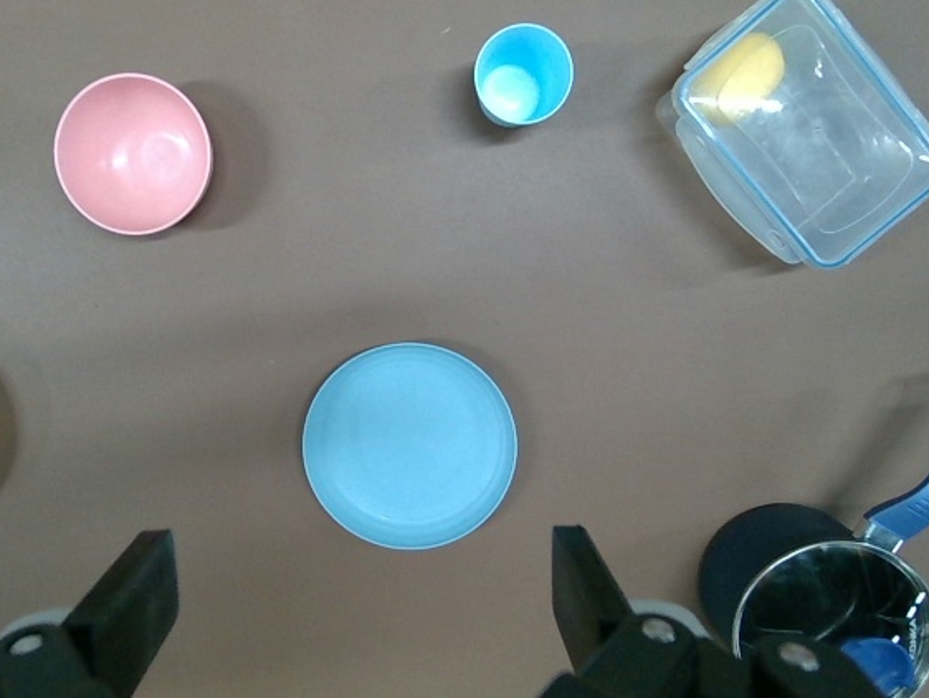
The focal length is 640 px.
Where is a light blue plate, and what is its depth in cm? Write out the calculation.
Location: (410, 449)
Edge pixels: (303, 445), (516, 445)
Size in the image = 516 - 303 = 213 px
Real size ≈ 20.3 cm
Depth = focal length × real size / size in the image = 640 × 20.3 / 213 = 61.0 cm
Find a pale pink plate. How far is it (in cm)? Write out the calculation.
Location: (134, 159)
Edge pixels: (133, 73), (133, 234)
Size in the image = 234 - 73 = 161 px
Real size ≈ 13.9 cm
Depth = focal length × real size / size in the image = 640 × 13.9 / 161 = 55.3 cm
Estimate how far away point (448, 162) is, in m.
0.590
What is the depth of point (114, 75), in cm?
54.9
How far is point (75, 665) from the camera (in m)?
0.099
